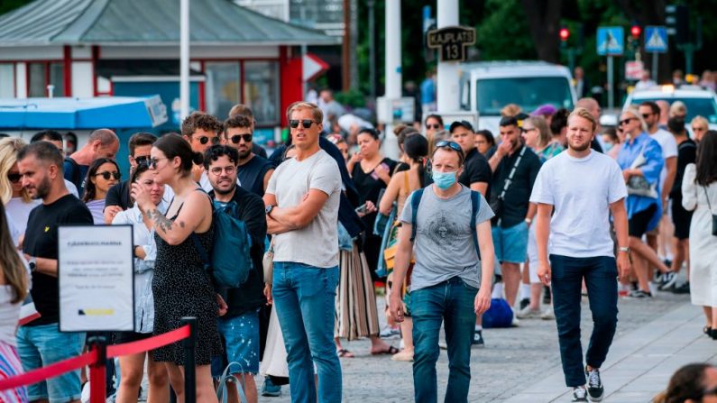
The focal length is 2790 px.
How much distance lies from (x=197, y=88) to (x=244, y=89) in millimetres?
2968

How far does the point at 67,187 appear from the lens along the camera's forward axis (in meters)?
16.0

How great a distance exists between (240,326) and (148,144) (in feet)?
11.6

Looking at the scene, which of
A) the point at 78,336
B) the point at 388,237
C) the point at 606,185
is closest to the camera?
the point at 78,336

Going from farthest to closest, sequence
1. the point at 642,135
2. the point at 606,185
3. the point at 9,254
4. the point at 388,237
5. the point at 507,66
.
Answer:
the point at 507,66
the point at 642,135
the point at 388,237
the point at 606,185
the point at 9,254

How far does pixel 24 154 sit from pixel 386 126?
29.2 metres

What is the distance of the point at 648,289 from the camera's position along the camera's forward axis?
29797 millimetres

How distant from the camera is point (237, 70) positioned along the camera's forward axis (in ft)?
196

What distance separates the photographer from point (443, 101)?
3272 cm

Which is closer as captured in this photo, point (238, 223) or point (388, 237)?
point (238, 223)

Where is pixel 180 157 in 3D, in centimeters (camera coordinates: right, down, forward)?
(-94, -23, 1472)

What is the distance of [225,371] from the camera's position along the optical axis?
15.7m

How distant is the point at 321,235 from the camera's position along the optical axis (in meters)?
16.6

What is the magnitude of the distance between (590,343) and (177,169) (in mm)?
4865

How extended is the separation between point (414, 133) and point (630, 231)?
22.6ft

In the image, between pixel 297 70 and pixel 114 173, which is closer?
pixel 114 173

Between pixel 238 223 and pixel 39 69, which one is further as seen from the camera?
pixel 39 69

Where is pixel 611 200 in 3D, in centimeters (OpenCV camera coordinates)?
(167, -1, 1845)

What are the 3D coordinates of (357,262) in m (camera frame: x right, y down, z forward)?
(-0.01, 0.49, 22.39)

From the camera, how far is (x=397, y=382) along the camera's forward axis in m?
20.5

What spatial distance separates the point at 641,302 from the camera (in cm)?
2905

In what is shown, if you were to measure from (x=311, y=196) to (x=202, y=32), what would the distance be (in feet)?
136

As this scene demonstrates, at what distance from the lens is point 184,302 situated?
47.9ft
